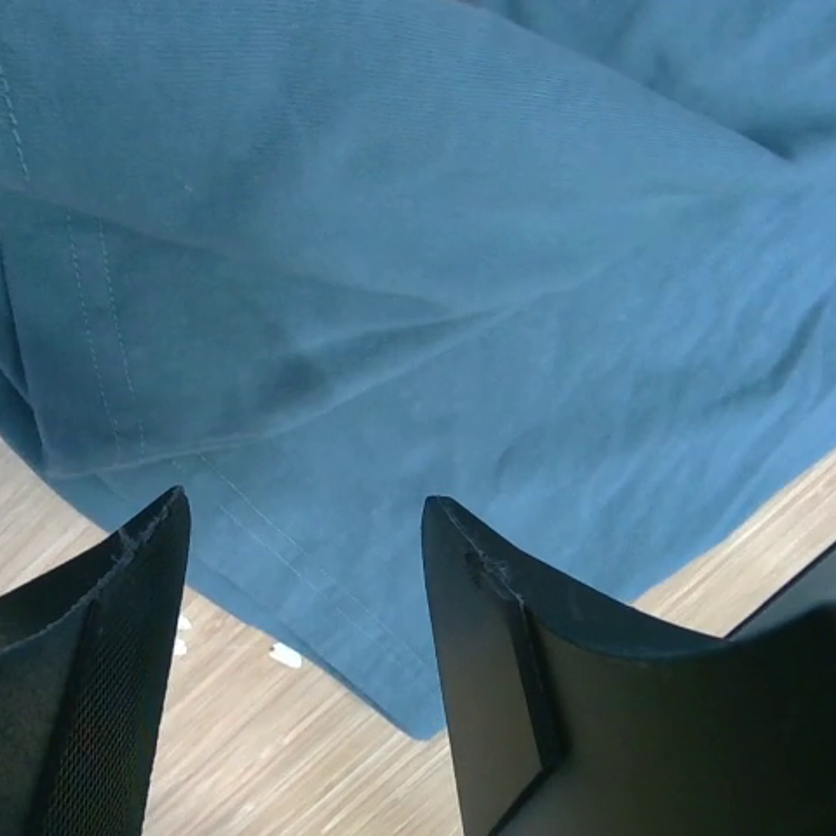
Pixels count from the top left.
Fingertips to the blue cloth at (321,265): how far? No need to be exact. Reply in plain English.
0.06 m, roughly.

